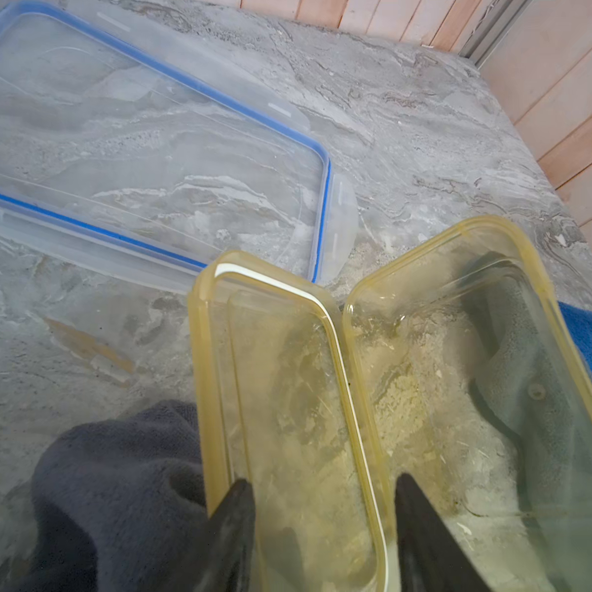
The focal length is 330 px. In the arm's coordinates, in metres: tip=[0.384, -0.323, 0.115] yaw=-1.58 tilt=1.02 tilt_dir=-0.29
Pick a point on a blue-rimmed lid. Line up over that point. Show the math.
Blue-rimmed lid: at (66, 140)
Spot straight below the gripper: (248, 491)
Offset right in the picture ≈ -0.133 m
Offset up in the picture ≈ 0.178 m
Picture right, in the arm's axes = (cos(yaw), sin(yaw)) = (cos(-1.58), sin(-1.58)) = (-0.009, -1.000)
Picture up, in the arm's axes = (-sin(yaw), cos(yaw)) = (1.000, -0.009)
Move = offset right × picture right + offset up × picture up = -0.133 × (-0.009, -1.000) + 0.178 × (1.000, -0.009) = (0.179, 0.131) m
Goal = tip + move = (0.384, -0.323) + (0.179, 0.131) = (0.563, -0.192) m
Distance to move = √(0.179² + 0.131²) = 0.222 m
Lined up already (within 0.02 m)? 0.222 ≥ 0.02, so no
